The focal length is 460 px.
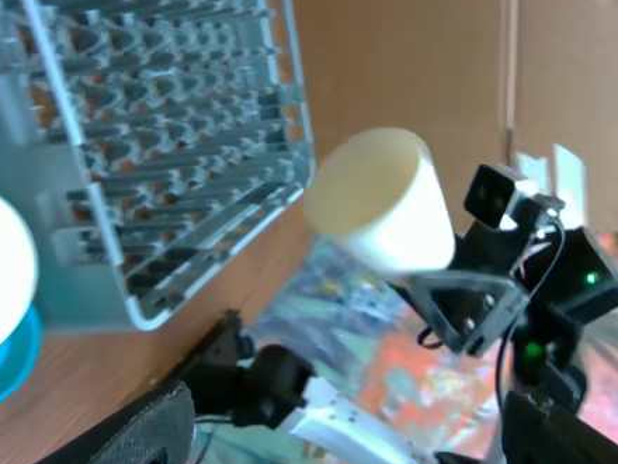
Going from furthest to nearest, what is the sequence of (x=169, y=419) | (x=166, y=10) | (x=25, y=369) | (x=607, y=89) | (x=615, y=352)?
1. (x=615, y=352)
2. (x=607, y=89)
3. (x=166, y=10)
4. (x=25, y=369)
5. (x=169, y=419)

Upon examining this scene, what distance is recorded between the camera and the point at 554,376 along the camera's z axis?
379 mm

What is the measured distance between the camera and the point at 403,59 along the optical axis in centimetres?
89.0

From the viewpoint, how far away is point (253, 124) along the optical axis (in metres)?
0.731

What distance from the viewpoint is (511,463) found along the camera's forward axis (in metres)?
0.085

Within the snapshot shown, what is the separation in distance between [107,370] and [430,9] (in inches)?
31.36

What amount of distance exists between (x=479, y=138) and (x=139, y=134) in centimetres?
65.0

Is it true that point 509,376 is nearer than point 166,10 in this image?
Yes

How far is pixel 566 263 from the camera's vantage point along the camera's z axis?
36.0 centimetres

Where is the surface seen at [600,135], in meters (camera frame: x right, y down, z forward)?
(0.555, -0.184, 0.821)

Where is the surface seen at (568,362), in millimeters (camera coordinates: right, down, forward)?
(230, 115, 382)

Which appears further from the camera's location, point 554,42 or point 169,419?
point 554,42

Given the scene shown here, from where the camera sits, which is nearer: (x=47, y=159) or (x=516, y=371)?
(x=47, y=159)

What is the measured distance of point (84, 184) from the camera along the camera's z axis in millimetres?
351

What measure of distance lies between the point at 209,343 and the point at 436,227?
1.486ft

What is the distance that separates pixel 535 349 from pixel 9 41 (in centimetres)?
47.4

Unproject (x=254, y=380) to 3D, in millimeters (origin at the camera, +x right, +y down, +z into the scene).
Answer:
(-60, 167, 518)

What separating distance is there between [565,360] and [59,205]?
438 mm

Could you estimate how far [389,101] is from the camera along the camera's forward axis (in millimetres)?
927

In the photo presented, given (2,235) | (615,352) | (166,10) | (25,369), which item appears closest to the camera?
(2,235)

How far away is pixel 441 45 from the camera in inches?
33.82

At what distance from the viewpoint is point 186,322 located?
0.615m

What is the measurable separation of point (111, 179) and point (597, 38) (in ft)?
2.697
